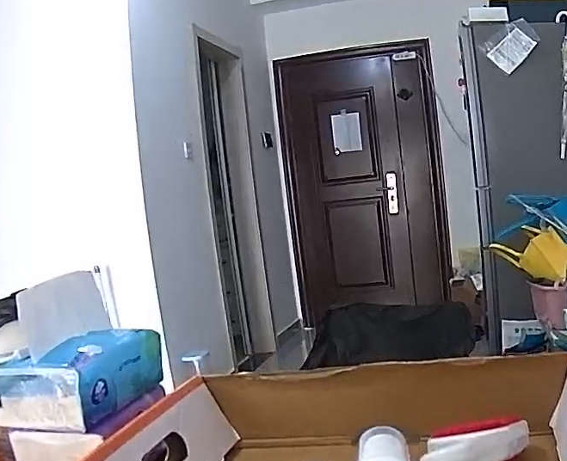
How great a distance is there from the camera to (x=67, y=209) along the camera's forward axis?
2.873 m

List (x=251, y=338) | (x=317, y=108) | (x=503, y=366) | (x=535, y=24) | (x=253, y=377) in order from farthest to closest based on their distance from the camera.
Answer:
(x=317, y=108), (x=251, y=338), (x=535, y=24), (x=253, y=377), (x=503, y=366)

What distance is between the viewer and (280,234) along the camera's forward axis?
4.611 meters

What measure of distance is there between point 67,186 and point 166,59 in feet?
2.629

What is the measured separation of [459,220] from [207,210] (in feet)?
6.267

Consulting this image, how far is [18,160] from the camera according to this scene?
115.56 inches

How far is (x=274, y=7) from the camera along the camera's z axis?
15.440ft

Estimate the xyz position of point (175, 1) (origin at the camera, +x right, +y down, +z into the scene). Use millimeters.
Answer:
(-603, -1269, 3307)

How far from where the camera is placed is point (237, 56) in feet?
13.724

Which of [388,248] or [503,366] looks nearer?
[503,366]

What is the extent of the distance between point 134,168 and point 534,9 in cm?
196.4

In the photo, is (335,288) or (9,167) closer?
(9,167)

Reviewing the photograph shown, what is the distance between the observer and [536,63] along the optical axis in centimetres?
274.6

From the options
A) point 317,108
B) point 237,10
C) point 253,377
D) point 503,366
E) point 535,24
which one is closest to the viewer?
point 503,366

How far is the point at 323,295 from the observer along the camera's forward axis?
4.797m

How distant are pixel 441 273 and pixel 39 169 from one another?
2.890 m

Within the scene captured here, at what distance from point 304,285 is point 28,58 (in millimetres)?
2723

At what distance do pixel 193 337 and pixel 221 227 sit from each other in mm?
886

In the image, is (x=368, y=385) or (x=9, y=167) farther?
(x=9, y=167)

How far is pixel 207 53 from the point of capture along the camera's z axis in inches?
151.31

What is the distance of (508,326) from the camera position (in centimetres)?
277.0

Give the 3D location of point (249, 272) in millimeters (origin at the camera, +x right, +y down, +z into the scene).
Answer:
(-212, 262, 4091)

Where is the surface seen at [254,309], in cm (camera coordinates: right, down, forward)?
(-18.5, 49.5, 405.5)
